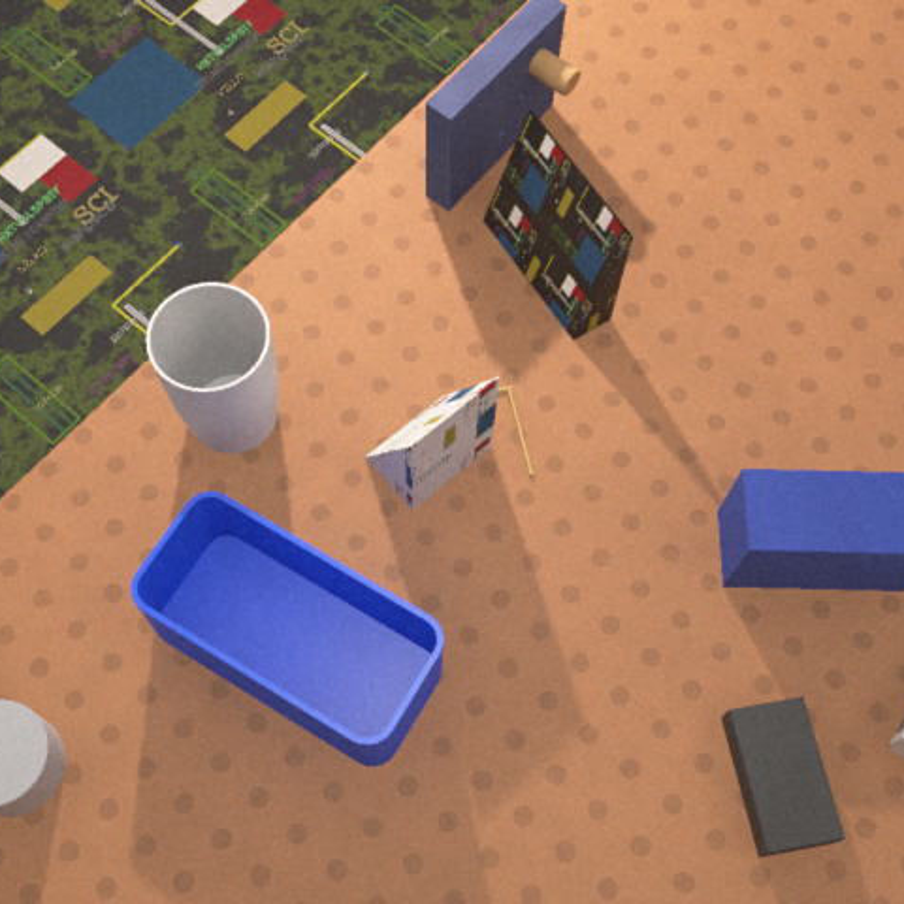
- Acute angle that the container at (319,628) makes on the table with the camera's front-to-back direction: 62°
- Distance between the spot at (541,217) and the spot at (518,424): 14.1 cm
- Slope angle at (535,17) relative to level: 1°
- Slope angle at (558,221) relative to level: 73°
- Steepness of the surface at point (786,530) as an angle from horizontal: 0°
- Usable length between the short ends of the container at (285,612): 16.8 cm
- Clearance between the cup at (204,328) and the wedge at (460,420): 6.4 cm
